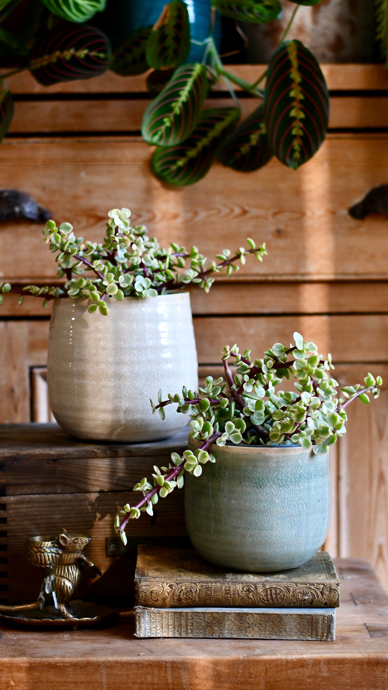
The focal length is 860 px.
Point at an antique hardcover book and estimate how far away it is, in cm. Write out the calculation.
Location: (227, 587)
Edge pixels: (135, 577), (339, 588)
Apparent size = sqrt((339 - 135)^2 + (588 - 577)^2) = 204 px
Real size: about 18.7 cm
Depth = focal length * real size / apparent size = 860 * 18.7 / 204 = 78.8 cm
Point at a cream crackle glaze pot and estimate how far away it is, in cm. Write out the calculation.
Location: (119, 366)
Edge pixels: (56, 418), (190, 306)
Apparent size = sqrt((190 - 56)^2 + (418 - 306)^2) = 175 px
Real size: about 18.0 cm
Depth = focal length * real size / apparent size = 860 * 18.0 / 175 = 88.5 cm
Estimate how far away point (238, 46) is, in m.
1.243
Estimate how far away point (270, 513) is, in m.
0.769
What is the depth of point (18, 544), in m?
0.880
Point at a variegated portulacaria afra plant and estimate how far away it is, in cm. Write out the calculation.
Location: (255, 413)
Edge pixels: (114, 523), (380, 376)
Apparent size = sqrt((380 - 114)^2 + (523 - 376)^2) = 304 px
Real size: about 27.9 cm
Depth = focal length * real size / apparent size = 860 * 27.9 / 304 = 78.9 cm
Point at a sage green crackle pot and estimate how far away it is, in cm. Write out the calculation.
Location: (259, 506)
Edge pixels: (186, 519), (329, 495)
Apparent size = sqrt((329 - 186)^2 + (519 - 495)^2) = 145 px
Real size: about 13.2 cm
Depth = focal length * real size / apparent size = 860 * 13.2 / 145 = 78.3 cm
